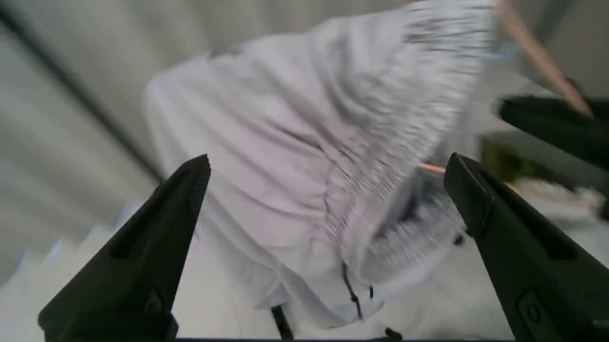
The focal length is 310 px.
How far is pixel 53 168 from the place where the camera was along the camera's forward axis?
1.194 m

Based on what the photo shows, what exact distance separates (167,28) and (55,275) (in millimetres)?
1206

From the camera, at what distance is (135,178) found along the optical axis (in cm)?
137.3

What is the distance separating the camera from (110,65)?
1.005m

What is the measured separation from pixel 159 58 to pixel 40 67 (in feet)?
1.096

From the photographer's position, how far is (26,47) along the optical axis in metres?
0.852

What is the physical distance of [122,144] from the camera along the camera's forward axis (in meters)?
1.210

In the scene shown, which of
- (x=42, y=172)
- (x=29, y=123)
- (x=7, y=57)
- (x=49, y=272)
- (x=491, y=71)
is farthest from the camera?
(x=491, y=71)

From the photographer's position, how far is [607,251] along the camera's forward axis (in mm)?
1050

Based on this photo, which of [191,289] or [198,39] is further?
[191,289]

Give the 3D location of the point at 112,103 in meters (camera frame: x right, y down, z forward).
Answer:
(-0.680, -0.249, 1.083)

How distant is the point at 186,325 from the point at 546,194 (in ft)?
4.086

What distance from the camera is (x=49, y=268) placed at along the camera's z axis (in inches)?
54.26

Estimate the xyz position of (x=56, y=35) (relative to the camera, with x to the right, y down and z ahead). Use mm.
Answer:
(-721, -401, 882)

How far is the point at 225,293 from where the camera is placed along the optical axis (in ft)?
3.980

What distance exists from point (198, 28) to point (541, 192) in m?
1.107

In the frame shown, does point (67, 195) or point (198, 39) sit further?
point (67, 195)

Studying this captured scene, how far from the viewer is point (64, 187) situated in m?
1.242

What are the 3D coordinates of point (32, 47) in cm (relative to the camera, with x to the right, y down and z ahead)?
(-77.2, -35.9, 86.3)

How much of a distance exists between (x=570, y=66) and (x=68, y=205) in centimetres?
230.8

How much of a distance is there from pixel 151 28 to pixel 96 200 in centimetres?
85.4

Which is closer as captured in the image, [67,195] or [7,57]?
[7,57]

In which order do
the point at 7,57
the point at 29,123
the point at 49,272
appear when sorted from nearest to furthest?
the point at 7,57
the point at 29,123
the point at 49,272
